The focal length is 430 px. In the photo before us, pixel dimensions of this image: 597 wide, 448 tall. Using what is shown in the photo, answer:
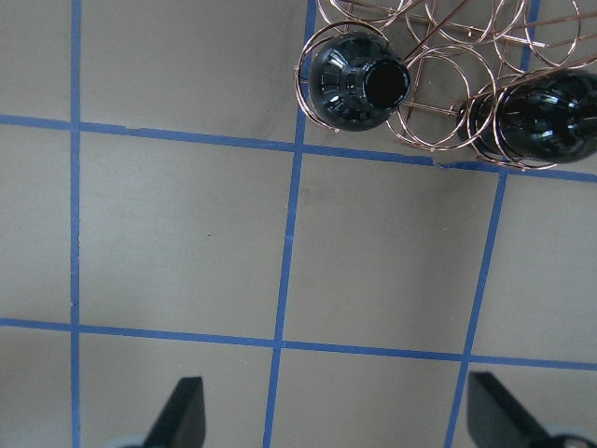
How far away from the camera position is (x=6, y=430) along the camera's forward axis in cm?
54.9

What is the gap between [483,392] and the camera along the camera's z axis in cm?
13.2

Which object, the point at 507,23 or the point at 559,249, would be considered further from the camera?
the point at 559,249

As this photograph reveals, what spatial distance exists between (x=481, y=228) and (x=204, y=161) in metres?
0.330

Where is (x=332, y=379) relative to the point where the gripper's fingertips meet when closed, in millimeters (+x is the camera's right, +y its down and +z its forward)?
(29, 138, 388)

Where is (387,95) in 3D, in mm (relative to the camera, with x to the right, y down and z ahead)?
(46, -68, 229)

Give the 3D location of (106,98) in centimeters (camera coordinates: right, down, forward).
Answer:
(-20.8, -13.5, 46.7)

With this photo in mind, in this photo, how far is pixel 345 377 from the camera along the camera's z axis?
54.8 centimetres

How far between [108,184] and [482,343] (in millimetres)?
487

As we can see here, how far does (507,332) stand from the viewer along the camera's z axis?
1.778ft

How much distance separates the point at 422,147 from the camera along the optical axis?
46.5cm

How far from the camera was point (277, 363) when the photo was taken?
54.1 cm

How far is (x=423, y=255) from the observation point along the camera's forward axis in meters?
0.516

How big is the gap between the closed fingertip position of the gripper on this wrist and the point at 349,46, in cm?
23.8

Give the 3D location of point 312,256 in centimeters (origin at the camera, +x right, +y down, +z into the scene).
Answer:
(1.5, 3.8, 51.2)

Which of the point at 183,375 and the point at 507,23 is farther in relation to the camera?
the point at 183,375

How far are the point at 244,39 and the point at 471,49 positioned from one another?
0.793 ft

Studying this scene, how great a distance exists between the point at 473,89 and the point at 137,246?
418mm

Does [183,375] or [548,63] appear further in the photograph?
[183,375]

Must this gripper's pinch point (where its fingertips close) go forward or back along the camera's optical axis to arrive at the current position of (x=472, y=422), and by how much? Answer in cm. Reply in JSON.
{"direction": "back", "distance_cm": 1.9}

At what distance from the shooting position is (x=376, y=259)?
51.6 centimetres

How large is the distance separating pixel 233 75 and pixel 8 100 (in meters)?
0.244

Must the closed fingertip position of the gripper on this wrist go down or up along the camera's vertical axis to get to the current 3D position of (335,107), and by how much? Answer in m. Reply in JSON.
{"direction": "up", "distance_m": 0.142}

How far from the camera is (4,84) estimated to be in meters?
0.460

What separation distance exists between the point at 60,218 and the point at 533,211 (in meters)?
0.547
